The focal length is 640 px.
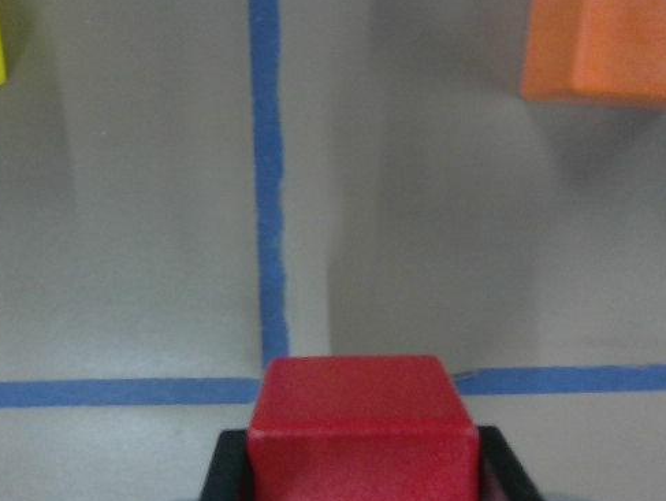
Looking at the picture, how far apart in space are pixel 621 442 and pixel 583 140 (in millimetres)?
108

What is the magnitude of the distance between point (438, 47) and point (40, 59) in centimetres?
13.0

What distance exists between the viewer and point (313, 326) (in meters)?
0.22

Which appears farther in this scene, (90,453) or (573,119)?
(90,453)

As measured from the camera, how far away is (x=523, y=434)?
230 mm

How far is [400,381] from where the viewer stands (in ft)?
0.53

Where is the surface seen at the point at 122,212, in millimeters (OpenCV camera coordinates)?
(-72, -13, 215)

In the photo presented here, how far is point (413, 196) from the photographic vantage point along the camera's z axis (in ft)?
0.70

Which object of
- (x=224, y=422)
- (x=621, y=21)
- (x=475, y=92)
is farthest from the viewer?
(x=224, y=422)

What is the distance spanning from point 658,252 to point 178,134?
0.17 metres

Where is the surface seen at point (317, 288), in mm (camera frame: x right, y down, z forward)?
(-5, 13, 220)

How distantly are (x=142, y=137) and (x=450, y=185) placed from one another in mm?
104

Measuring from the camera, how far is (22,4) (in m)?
0.20

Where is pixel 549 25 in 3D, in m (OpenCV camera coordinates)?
(0.062, -0.064, 0.182)

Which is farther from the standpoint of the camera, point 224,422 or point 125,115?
point 224,422

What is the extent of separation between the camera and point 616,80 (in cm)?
15.8

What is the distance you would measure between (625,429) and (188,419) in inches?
6.12

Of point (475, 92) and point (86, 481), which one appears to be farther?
point (86, 481)

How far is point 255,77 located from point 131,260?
76 millimetres

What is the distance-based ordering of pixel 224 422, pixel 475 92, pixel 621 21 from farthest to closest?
pixel 224 422
pixel 475 92
pixel 621 21

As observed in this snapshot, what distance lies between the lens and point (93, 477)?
0.23 meters

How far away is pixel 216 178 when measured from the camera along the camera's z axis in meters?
0.21

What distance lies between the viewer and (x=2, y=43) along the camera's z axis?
203mm
